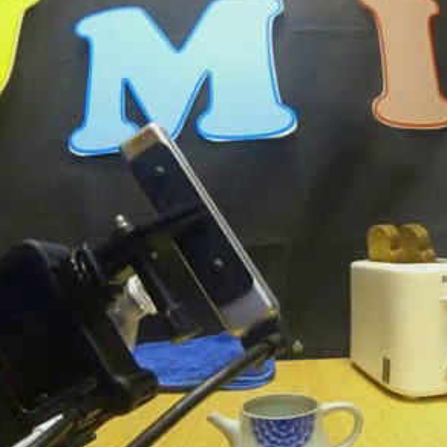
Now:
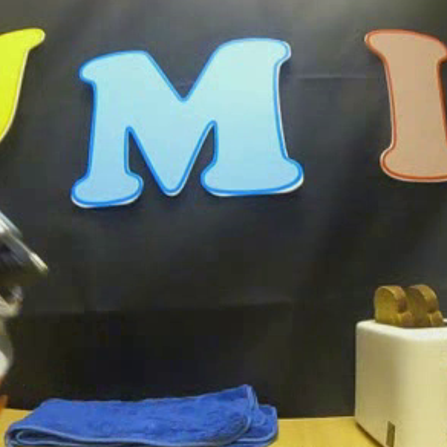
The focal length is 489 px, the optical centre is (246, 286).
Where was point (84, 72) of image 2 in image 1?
[80, 28]
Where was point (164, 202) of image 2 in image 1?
[160, 149]
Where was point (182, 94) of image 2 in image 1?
[177, 46]
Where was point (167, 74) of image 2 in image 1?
[162, 28]
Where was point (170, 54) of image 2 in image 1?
[165, 9]
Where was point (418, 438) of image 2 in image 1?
[413, 372]
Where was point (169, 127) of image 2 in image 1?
[164, 78]
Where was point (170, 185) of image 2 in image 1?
[166, 132]
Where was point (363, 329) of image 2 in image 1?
[357, 267]
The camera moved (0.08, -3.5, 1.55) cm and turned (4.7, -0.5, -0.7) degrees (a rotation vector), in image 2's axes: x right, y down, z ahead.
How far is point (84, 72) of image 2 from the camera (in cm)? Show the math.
In image 1: (80, 28)
Lens distortion: too large to triangulate
Estimated depth: about 70.8 cm
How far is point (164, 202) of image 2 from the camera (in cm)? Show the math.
In image 1: (160, 149)
Lens distortion: too large to triangulate
Estimated depth: about 69.8 cm
